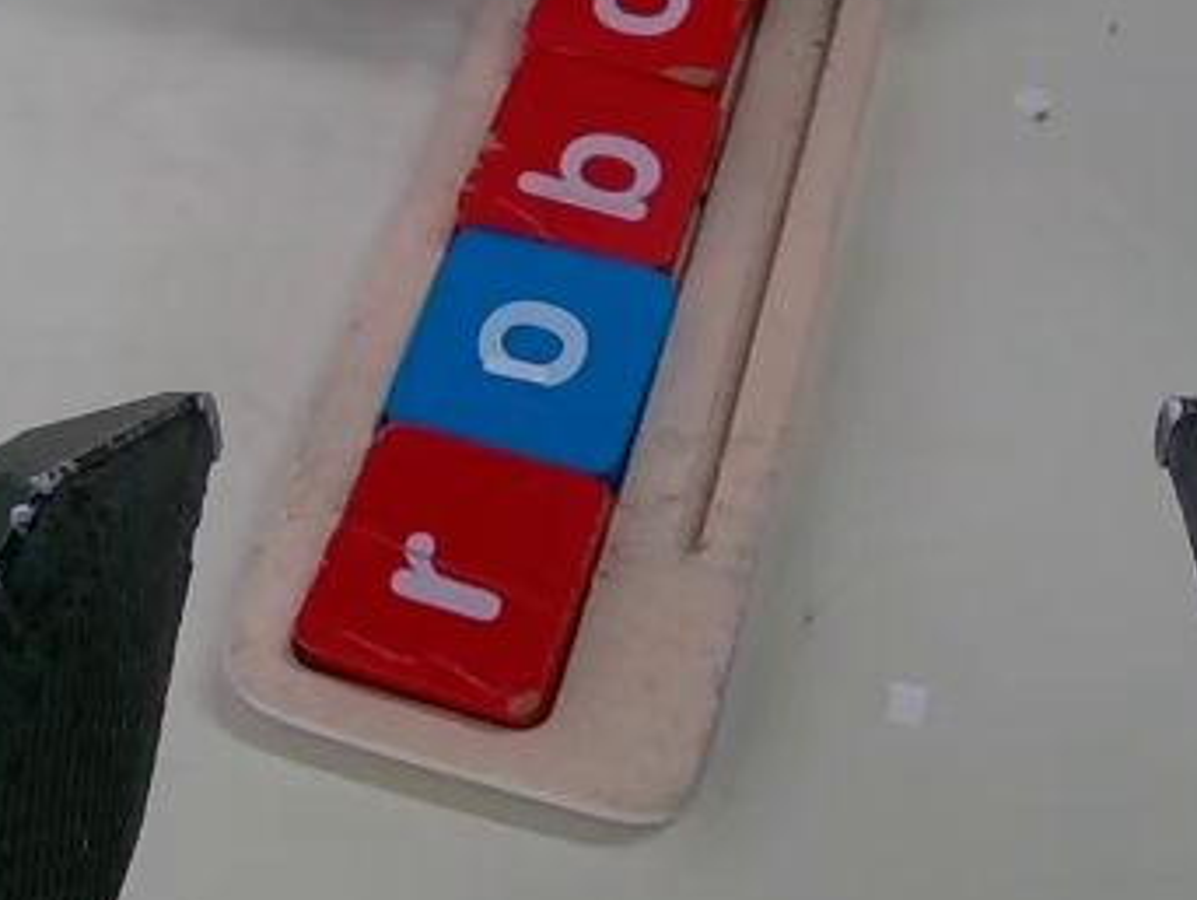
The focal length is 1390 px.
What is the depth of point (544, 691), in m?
0.16
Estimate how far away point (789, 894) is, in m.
0.15
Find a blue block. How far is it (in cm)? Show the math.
Position in the image: (540, 337)
Edges: (421, 317), (650, 381)
Span in the image = sqrt((650 - 421)^2 + (381 - 317)^2) = 238 px
Physical span: about 3.1 cm
Depth = focal length * physical span / span in the image = 1390 * 3.1 / 238 = 18.1 cm
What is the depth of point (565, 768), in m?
0.16
